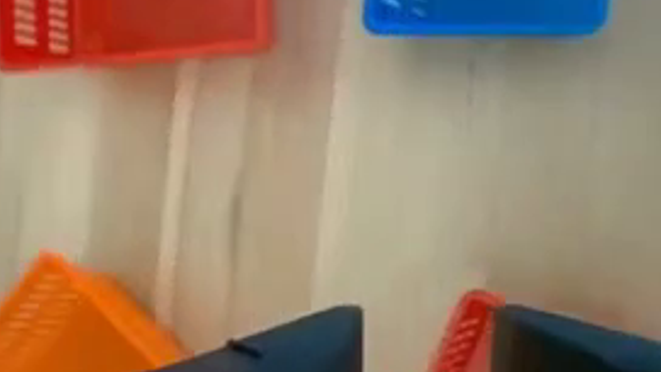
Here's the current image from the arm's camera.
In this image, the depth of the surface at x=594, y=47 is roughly 41.4 centimeters.
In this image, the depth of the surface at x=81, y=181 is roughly 47.5 centimeters.
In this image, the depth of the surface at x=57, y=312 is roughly 45.2 centimeters.
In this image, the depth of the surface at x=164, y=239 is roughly 46.0 centimeters.
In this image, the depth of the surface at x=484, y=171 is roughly 42.1 centimeters.
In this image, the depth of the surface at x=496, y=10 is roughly 42.6 centimeters.
